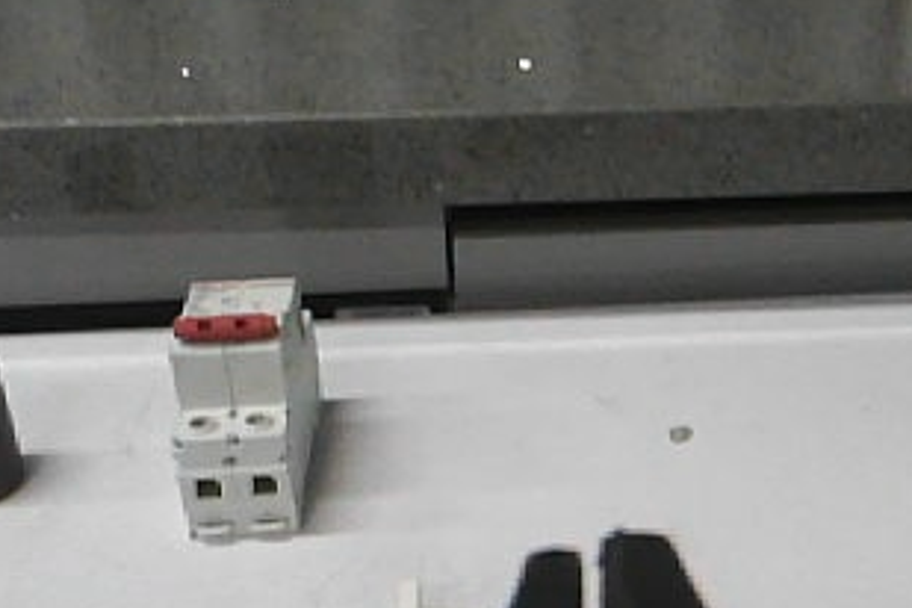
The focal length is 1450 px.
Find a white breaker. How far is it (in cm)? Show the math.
Pixel: (240, 352)
Edges: (242, 283), (250, 536)
Apparent size = √((250 - 242)² + (536 - 283)²) = 253 px
True size ≈ 8.4 cm
Depth = focal length × true size / apparent size = 1450 × 8.4 / 253 = 48.1 cm
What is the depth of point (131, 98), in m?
0.558
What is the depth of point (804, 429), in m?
0.530
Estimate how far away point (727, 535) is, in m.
0.479
